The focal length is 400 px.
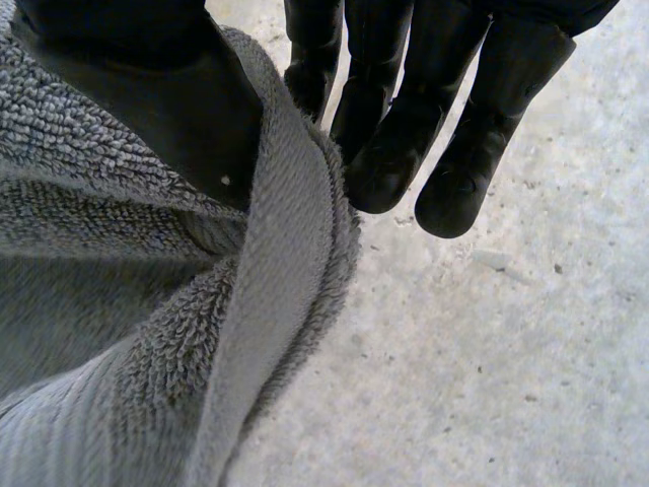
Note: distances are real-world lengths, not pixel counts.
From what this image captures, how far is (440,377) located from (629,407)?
188 mm

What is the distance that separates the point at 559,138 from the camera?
0.516 meters

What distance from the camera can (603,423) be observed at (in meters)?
0.410

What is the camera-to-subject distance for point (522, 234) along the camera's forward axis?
19.21 inches

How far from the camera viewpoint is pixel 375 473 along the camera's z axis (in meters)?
0.440

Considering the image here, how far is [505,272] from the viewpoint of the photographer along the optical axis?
47.8cm

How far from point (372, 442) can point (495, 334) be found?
7.37 inches

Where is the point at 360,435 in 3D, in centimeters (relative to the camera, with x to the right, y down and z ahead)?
(4.5, 22.4, 45.5)

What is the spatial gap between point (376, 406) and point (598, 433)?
0.228 meters

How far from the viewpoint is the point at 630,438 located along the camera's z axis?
40.1cm

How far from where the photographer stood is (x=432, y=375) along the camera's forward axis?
459mm

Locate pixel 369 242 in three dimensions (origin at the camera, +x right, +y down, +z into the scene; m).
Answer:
(0.064, 0.004, 0.527)

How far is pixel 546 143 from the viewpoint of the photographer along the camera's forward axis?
0.518m

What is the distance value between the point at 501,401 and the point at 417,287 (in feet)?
0.506

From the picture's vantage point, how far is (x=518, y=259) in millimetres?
480

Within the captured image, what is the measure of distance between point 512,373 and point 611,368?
0.329ft

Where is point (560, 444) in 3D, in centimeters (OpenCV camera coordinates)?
(24.9, 21.3, 41.1)

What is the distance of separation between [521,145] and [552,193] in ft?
0.248
